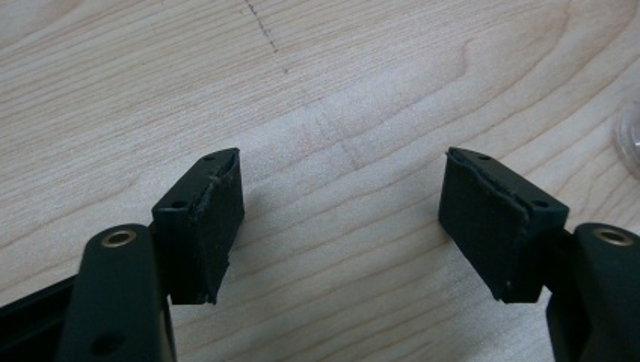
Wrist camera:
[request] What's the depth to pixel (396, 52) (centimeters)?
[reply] 12.9 cm
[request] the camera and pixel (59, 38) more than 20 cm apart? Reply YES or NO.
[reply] NO
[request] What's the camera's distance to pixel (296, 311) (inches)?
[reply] 3.7 in
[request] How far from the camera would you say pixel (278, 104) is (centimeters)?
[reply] 12.0 cm
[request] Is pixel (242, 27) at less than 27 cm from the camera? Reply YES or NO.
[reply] YES
